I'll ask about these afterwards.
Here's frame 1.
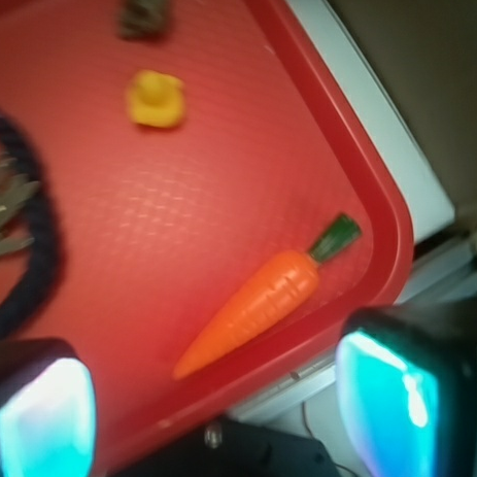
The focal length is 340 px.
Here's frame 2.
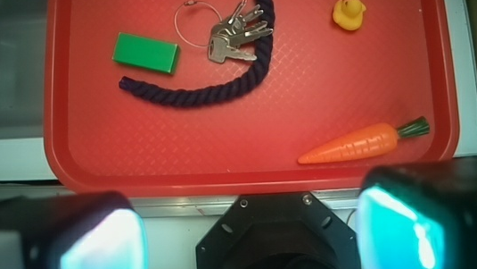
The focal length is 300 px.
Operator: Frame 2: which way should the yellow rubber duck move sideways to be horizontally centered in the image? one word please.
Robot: Left.
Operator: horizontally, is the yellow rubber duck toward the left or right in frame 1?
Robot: Left.
